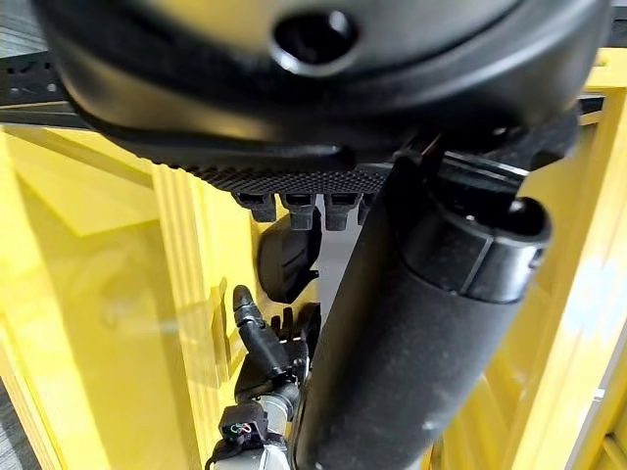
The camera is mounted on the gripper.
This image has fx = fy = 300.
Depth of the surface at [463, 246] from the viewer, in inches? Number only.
2.3
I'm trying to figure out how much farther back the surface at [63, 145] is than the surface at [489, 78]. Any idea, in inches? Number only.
19.1
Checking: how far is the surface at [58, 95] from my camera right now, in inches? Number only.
13.6
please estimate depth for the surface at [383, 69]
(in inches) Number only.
1.9
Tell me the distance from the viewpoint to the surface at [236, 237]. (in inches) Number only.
15.9
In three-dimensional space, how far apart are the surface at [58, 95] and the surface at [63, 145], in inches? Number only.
9.8
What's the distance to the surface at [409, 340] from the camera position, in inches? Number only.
2.8
